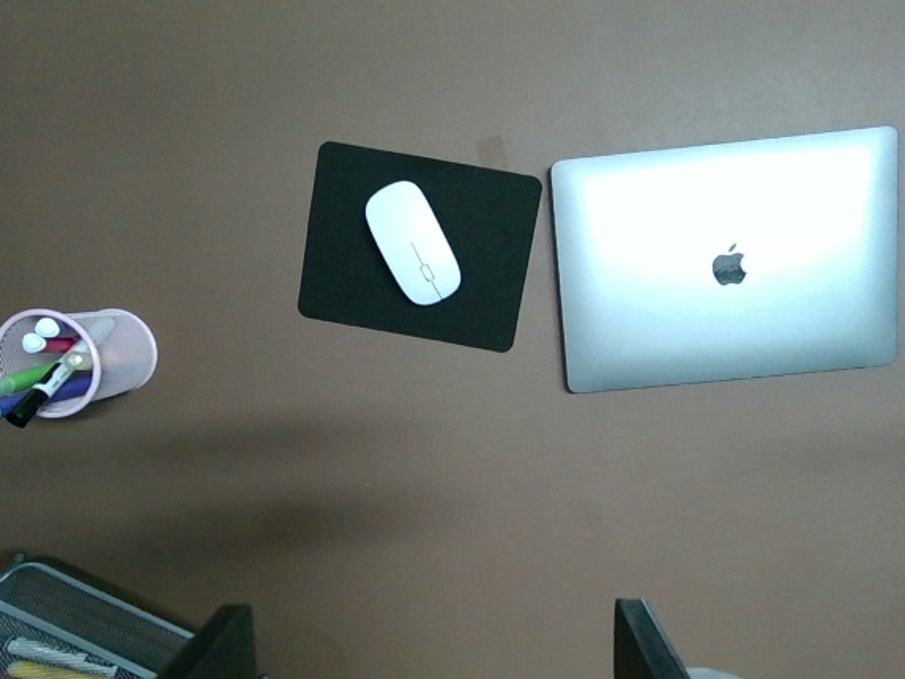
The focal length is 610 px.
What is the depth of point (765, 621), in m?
0.61
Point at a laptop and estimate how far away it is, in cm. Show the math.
Position in the image: (718, 260)
Endpoints: (558, 276), (895, 244)
Apparent span = √((895 − 558)² + (276 − 244)²) = 339 px
Actual span ≈ 30.2 cm
Depth = focal length × actual span ÷ apparent span = 610 × 30.2 ÷ 339 = 54.3 cm
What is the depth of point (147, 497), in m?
0.61
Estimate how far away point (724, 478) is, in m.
0.58
